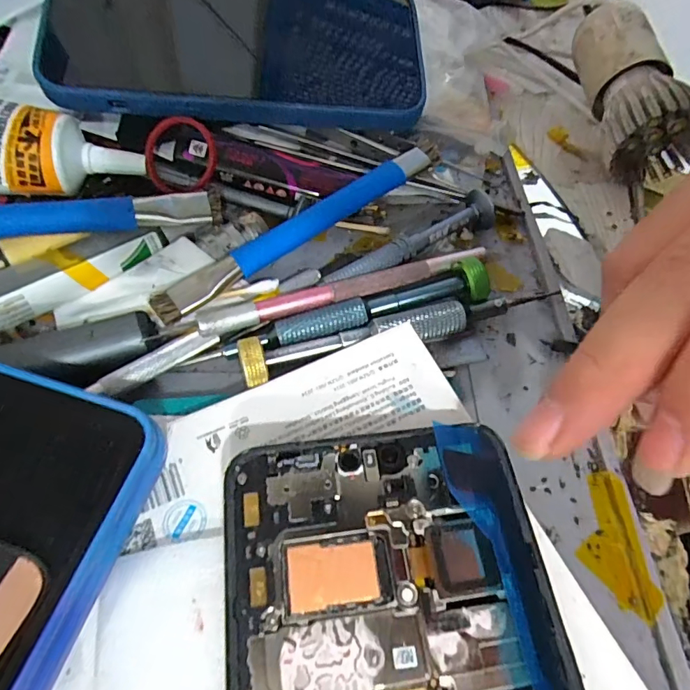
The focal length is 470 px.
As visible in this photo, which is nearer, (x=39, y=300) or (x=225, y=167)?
(x=39, y=300)

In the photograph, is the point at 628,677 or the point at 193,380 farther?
the point at 193,380

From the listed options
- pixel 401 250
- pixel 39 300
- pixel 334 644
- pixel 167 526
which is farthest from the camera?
pixel 401 250

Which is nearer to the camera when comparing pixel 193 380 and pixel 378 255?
pixel 193 380

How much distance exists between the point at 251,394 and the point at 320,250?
0.079m

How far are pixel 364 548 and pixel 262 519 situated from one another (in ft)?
0.088

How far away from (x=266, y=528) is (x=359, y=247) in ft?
0.412

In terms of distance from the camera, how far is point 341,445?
0.131 metres

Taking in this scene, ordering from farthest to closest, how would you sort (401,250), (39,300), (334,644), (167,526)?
(401,250), (39,300), (167,526), (334,644)

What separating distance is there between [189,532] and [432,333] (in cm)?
10.2

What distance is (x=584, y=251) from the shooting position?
0.208 m

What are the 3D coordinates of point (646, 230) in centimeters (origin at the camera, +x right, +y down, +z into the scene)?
(8.2, -3.1, 12.6)

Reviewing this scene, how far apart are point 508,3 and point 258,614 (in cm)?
41.6

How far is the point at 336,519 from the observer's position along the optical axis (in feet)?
0.395

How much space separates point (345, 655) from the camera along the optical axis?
0.105 meters

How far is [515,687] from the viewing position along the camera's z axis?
10.4 centimetres

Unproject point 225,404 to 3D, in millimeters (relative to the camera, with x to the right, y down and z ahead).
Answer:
(-38, 19, 149)

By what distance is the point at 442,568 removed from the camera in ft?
0.384

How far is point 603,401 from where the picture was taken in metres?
0.109

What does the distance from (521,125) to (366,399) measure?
20.5 cm

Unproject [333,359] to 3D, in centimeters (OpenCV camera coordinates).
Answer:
(-0.4, 0.5, 15.7)

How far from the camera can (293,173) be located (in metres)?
0.199

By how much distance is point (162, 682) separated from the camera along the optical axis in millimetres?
107
